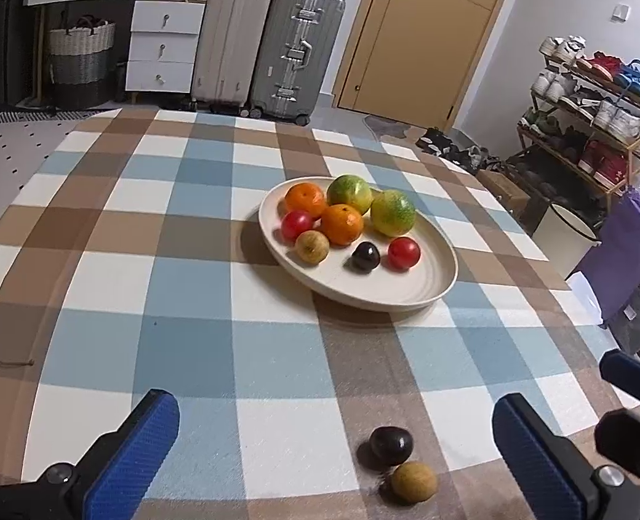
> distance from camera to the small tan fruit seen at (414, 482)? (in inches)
About 7.2 inches
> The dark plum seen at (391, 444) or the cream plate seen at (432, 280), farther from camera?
The cream plate
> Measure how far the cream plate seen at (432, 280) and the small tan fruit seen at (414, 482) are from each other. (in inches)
About 8.6 inches
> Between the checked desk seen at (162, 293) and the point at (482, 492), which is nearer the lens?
The point at (482, 492)
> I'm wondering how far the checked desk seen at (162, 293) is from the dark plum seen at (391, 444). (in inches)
About 7.8 inches
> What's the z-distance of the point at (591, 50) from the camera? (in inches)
About 58.3 inches
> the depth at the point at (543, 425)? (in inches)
About 3.3 inches
